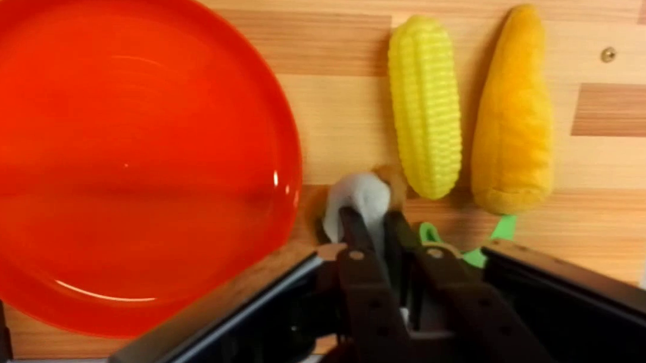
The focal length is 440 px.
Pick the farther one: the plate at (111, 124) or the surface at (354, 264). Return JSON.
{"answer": "plate at (111, 124)"}
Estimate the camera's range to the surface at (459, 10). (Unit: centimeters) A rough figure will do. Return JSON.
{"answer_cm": 23}
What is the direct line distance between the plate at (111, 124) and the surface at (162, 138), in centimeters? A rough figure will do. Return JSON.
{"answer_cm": 3}
